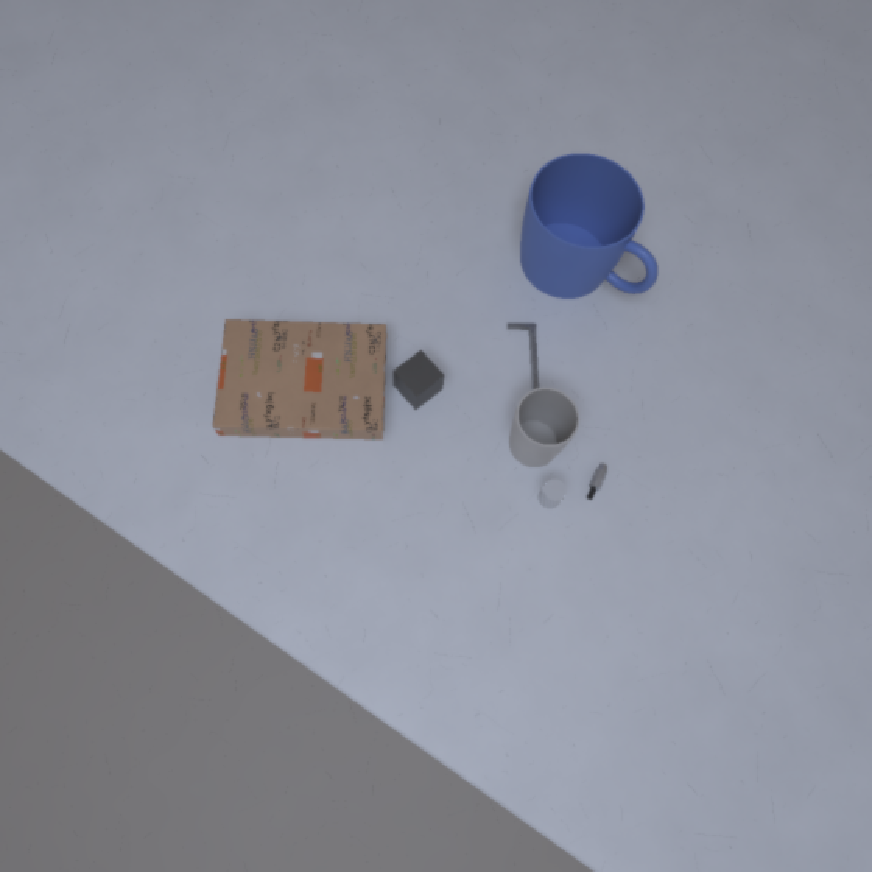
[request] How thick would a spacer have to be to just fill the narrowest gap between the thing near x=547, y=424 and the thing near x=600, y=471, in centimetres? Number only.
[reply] 3.4
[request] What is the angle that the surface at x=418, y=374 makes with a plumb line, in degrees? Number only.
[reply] 90
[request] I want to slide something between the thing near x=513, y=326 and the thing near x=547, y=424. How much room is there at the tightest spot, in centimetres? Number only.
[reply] 2.5
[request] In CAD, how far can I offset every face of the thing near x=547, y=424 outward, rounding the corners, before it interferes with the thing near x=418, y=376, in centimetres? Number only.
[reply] 6.8
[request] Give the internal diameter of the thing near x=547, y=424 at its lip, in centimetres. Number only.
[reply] 4.6
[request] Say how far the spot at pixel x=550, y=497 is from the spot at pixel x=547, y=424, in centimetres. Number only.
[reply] 7.2
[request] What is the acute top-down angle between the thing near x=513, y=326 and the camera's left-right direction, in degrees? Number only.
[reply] 90
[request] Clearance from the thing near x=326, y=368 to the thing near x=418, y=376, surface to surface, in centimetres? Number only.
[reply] 0.7
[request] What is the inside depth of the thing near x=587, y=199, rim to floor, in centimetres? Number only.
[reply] 8.6
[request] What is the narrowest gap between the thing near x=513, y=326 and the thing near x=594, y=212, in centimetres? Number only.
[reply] 3.4
